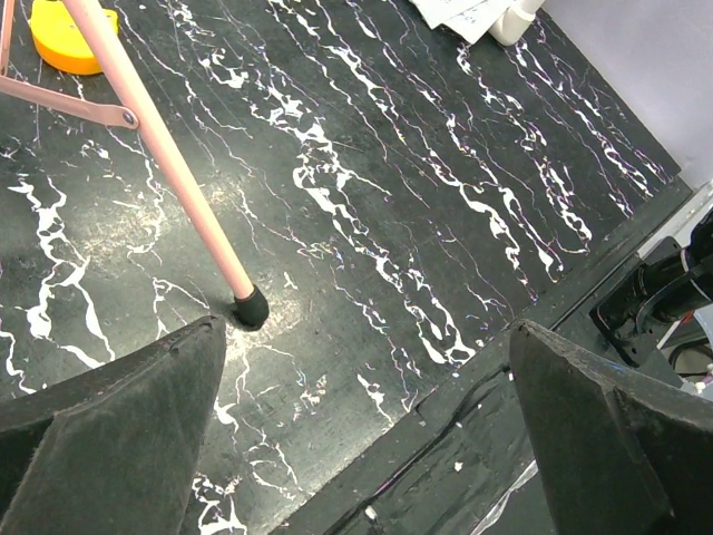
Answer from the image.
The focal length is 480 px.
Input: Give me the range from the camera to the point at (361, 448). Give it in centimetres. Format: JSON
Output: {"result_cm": 33.5}
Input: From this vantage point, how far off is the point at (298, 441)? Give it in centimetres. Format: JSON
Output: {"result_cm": 32.1}
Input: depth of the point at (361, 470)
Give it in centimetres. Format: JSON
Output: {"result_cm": 33.1}
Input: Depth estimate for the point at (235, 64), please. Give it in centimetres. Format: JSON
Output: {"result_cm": 44.1}
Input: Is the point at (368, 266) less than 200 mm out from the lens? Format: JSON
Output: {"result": false}
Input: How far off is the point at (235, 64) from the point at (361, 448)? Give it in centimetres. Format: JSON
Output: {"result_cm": 34.8}
